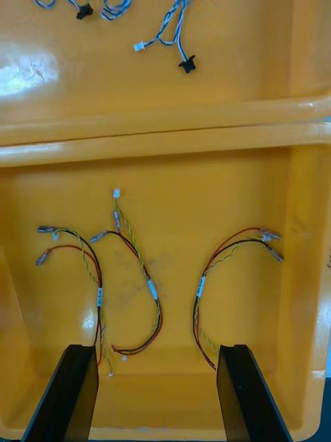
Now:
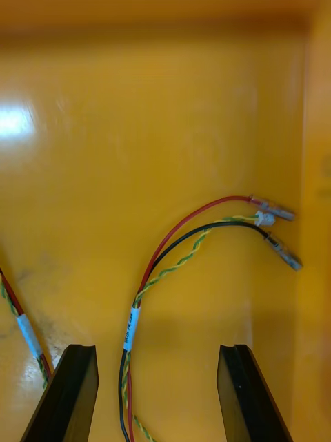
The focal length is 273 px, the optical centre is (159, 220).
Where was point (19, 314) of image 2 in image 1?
[149, 279]
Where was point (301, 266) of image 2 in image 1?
[283, 260]
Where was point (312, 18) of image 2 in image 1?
[290, 152]
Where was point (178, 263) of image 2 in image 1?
[224, 258]
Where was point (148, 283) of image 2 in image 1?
[210, 266]
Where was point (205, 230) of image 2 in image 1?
[237, 243]
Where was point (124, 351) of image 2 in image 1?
[197, 297]
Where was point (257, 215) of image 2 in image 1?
[262, 236]
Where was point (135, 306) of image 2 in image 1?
[203, 276]
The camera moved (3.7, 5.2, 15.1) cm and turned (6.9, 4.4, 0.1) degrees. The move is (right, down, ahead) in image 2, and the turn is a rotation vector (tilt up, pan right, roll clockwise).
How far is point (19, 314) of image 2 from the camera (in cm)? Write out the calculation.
In image 1: (149, 279)
Lens distortion: small
Without the rotation = (149, 279) rotated by (-6.9, -4.4, -0.1) degrees = (127, 315)
Parallax in x = 127 - 19 = 108 px
Pixels from centre = 127 - 159 = -32 px
Depth = (focal length × move right - pixels from centre × move ahead) / parallax = (273 × 3.7 - (-32) × 15.1) / 108 = (1010.1 - (-483.2)) / 108 = 1493.3 / 108 = 13.8 cm
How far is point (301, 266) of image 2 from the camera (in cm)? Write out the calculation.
In image 1: (283, 260)
Lens distortion: small
Without the rotation = (283, 260) rotated by (-6.9, -4.4, -0.1) degrees = (261, 292)
Parallax in x = 261 - 301 = -40 px
Pixels from centre = 261 - 159 = 102 px
Depth = (focal length × move right - pixels from centre × move ahead) / parallax = (273 × 3.7 - 102 × 15.1) / (-40) = (1010.1 - 1540.2) / (-40) = -530.1 / (-40) = 13.3 cm
